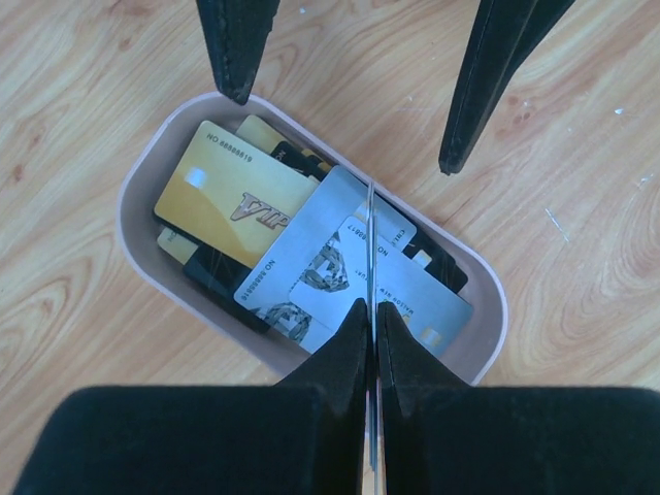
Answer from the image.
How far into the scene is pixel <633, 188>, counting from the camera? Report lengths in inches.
8.9 in.

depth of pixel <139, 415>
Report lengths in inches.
1.3 in.

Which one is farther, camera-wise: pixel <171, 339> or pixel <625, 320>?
Pixel <171, 339>.

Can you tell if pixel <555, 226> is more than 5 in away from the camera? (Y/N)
Y.

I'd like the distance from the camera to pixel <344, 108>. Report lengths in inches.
9.8 in.

